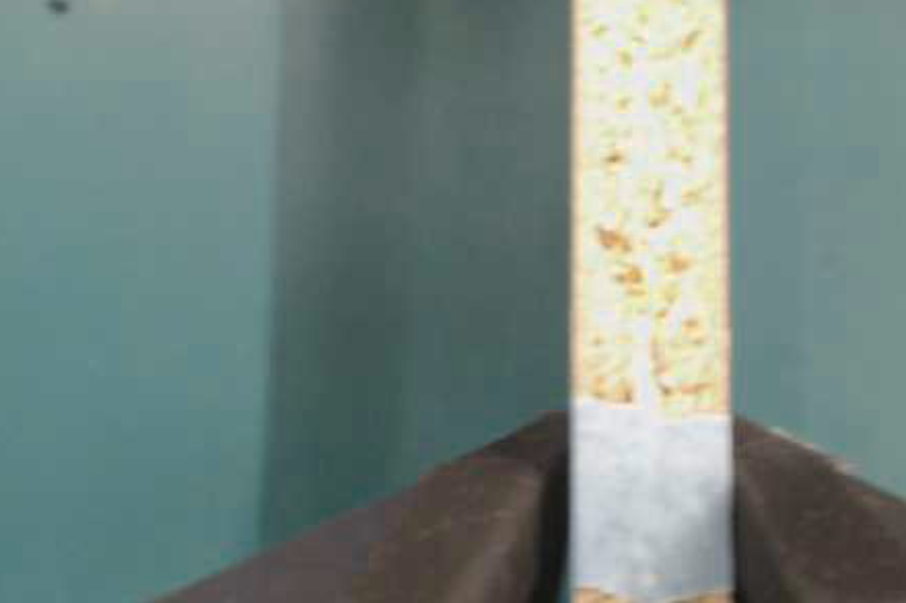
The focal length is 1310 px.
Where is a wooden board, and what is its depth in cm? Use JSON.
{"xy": [651, 186], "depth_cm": 15.4}
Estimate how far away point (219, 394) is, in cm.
18.4
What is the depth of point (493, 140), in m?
0.190
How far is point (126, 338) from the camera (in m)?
0.185
